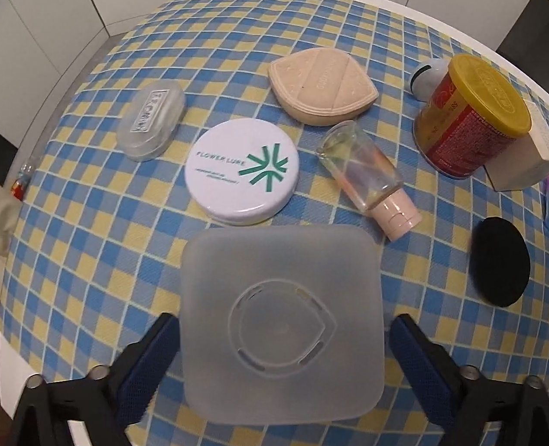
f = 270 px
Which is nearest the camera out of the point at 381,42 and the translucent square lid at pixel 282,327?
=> The translucent square lid at pixel 282,327
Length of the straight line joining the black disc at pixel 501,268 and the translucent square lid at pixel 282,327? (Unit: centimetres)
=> 13.6 centimetres
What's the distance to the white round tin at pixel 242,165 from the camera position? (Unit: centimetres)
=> 12.3 centimetres
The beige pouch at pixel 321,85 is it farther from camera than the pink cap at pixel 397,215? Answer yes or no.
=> Yes
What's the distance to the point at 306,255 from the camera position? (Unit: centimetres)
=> 10.1 centimetres
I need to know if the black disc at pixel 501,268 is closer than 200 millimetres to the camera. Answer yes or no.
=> Yes
